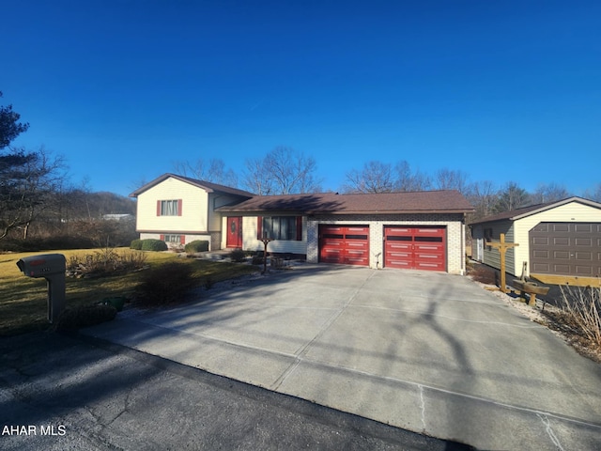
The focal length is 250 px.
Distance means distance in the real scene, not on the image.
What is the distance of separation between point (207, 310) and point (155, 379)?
2.92 m

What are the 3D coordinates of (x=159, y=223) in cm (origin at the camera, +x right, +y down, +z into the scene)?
(-1110, -18, 1980)

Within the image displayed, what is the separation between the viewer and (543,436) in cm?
248

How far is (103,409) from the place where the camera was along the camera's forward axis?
2.80 meters

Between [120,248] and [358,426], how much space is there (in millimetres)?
23992

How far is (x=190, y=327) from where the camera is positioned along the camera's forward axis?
5.18 metres

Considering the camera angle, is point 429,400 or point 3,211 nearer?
point 429,400

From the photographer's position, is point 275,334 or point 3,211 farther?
point 3,211

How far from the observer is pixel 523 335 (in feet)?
16.2

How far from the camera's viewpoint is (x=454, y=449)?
91.0 inches

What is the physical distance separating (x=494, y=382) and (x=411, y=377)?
1.06 meters

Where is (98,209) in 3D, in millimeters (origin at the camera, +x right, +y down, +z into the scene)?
(-28021, -2145, 34906)

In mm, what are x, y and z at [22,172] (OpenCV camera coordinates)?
(-20933, -3989, 18953)

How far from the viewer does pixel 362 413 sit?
274cm

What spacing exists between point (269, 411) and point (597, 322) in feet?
19.5

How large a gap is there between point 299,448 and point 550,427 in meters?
2.61

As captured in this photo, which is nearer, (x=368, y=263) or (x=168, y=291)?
(x=168, y=291)

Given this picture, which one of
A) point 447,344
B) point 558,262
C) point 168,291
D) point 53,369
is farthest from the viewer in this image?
point 558,262

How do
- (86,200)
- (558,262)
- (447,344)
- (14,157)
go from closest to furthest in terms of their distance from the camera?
(447,344)
(558,262)
(14,157)
(86,200)

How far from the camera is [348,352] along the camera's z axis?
4.12m

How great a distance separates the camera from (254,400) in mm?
2932

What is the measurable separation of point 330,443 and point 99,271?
11732mm

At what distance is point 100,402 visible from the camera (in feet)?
9.53
